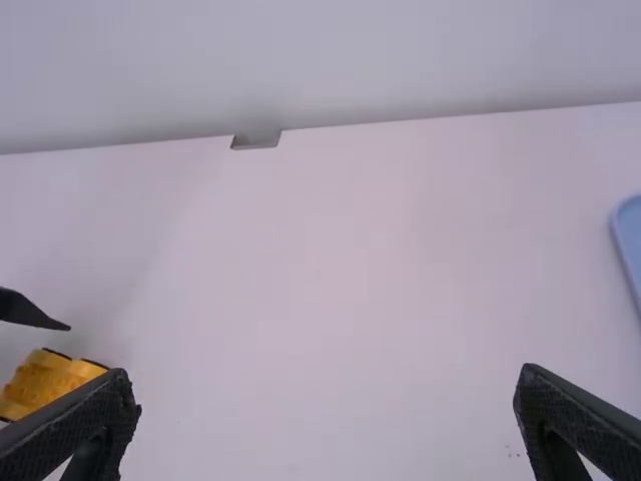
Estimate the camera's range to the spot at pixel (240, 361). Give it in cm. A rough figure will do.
32 cm

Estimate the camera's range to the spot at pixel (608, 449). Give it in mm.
64 mm

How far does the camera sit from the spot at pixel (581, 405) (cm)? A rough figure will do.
7 cm

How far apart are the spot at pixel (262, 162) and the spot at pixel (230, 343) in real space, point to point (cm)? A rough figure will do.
22 cm

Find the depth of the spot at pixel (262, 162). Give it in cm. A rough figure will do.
47 cm

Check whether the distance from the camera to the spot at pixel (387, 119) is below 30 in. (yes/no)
Yes

